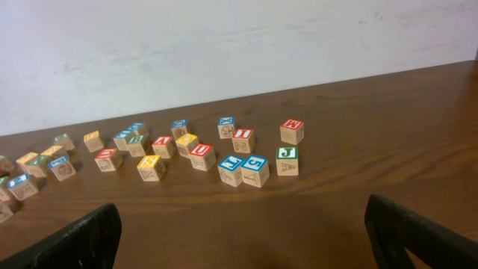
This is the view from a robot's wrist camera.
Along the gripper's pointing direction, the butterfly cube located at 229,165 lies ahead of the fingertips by 22 centimetres.
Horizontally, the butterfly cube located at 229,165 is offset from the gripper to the left.
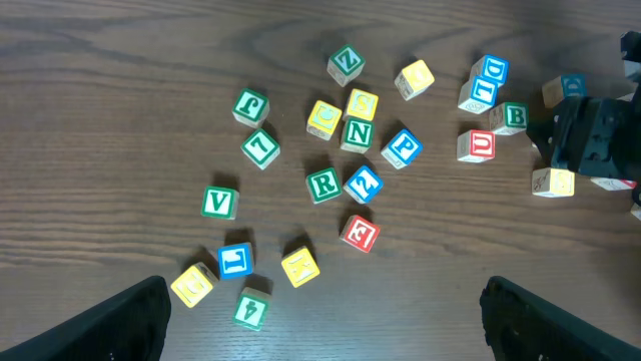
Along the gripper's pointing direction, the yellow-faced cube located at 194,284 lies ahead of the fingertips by 17 centimetres.
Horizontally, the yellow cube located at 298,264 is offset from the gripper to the left.
